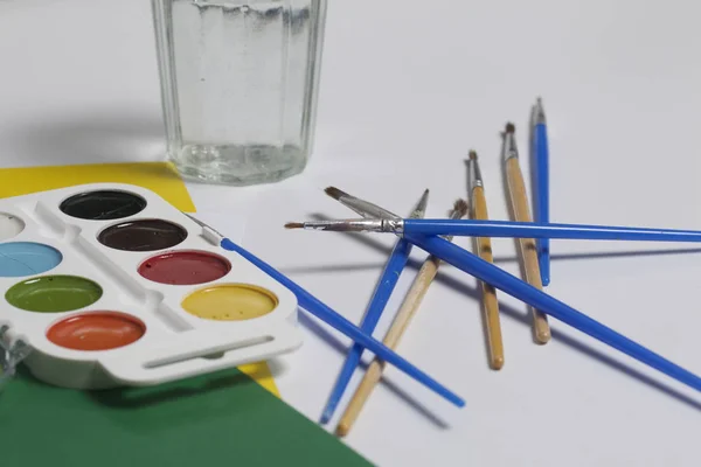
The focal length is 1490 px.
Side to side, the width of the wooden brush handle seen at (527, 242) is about 0.2 inches.
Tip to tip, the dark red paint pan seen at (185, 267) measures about 1.2 inches.
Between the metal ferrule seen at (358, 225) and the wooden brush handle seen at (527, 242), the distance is 2.5 inches.
